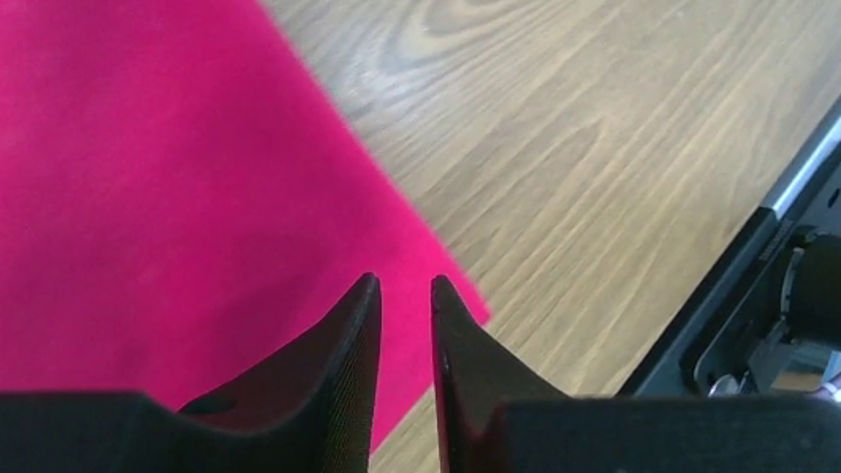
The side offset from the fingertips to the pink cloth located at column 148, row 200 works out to 6.3 cm left.
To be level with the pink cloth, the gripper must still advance 1.8 cm.
